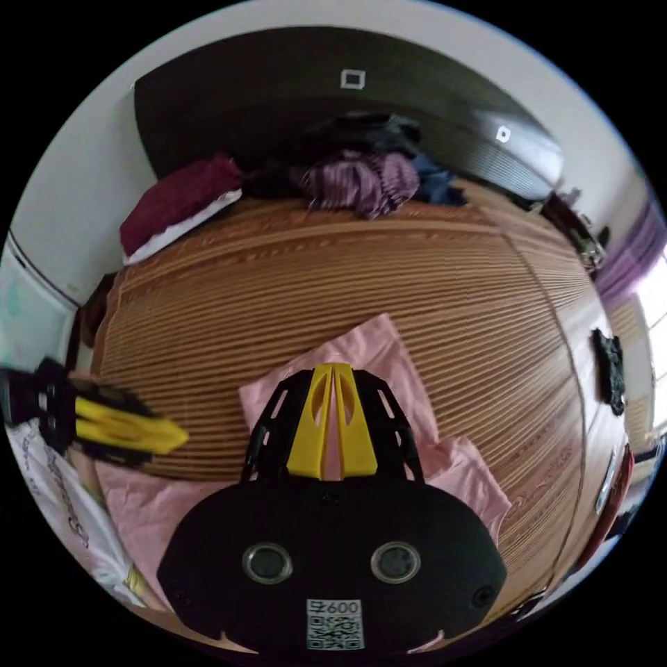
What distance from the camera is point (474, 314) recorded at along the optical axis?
37.2 cm

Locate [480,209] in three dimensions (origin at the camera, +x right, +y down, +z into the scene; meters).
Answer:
(0.648, -0.583, 0.592)

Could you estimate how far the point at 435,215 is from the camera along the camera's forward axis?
51.2cm

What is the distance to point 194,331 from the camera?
33.7 centimetres

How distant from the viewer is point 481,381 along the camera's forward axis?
31.8cm

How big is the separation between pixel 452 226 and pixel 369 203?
0.286 meters

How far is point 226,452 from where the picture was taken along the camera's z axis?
258mm

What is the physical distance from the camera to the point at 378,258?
1.362ft

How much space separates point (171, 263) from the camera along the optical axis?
1.339 ft

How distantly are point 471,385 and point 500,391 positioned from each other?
0.086m

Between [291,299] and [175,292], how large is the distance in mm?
301

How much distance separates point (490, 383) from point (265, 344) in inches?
17.63

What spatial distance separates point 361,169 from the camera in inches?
16.89

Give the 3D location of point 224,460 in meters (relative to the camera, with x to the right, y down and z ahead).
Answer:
(-0.176, 0.190, 0.253)

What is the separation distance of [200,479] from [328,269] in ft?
1.544

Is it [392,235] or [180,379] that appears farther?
[392,235]

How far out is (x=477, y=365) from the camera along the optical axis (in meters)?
0.329

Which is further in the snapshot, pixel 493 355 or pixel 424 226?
pixel 424 226

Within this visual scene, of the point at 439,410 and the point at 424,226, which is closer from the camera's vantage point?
the point at 439,410

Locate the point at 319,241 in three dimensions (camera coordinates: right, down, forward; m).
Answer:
(-0.033, -0.239, 0.429)

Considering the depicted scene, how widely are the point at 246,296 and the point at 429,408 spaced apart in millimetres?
398
